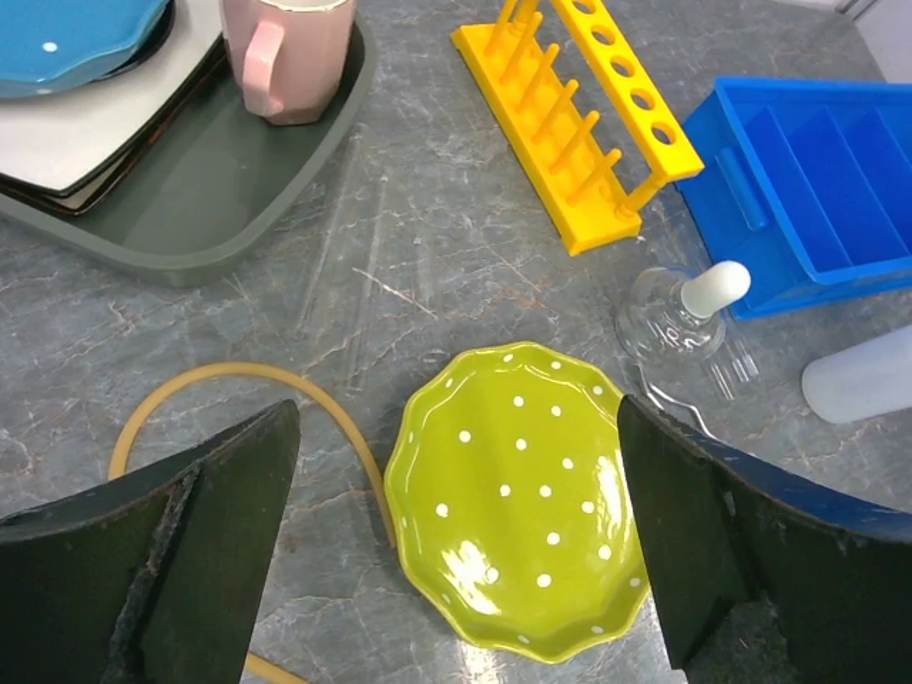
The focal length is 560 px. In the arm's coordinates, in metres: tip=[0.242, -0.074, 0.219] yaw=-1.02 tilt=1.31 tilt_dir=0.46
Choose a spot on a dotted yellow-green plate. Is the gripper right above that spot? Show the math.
Dotted yellow-green plate: pixel (520, 492)
Where the gripper would land: (356, 511)
Offset right in the picture ~ 0.104 m
Offset up in the picture ~ 0.014 m
Picture right, in the arm's axes = (cos(yaw), sin(yaw)) = (cos(-1.02), sin(-1.02)) = (0.523, -0.852)
Picture up, in the arm's axes = (-sin(yaw), cos(yaw)) = (0.852, 0.523)
Move = offset right * picture right + offset up * picture up = 0.104 * (0.523, -0.852) + 0.014 * (0.852, 0.523) = (0.066, -0.081) m
New position = tip + move = (0.242, -0.074) + (0.066, -0.081) = (0.308, -0.155) m
Length of the move = sqrt(0.066**2 + (-0.081)**2) = 0.104 m
Lined up (within 0.02 m)? 0.104 >= 0.02, so no
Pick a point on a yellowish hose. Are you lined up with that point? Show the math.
Yellowish hose: pixel (217, 371)
Where the gripper would land: (356, 511)
Offset right in the picture ~ -0.090 m
Offset up in the picture ~ 0.079 m
Picture right, in the arm's axes = (cos(yaw), sin(yaw)) = (cos(-1.02), sin(-1.02)) = (0.523, -0.852)
Picture up, in the arm's axes = (-sin(yaw), cos(yaw)) = (0.852, 0.523)
Move = offset right * picture right + offset up * picture up = -0.090 * (0.523, -0.852) + 0.079 * (0.852, 0.523) = (0.020, 0.118) m
New position = tip + move = (0.242, -0.074) + (0.020, 0.118) = (0.262, 0.044) m
Length of the move = sqrt(0.020**2 + 0.118**2) = 0.120 m
Lined up (within 0.02 m)? 0.120 >= 0.02, so no
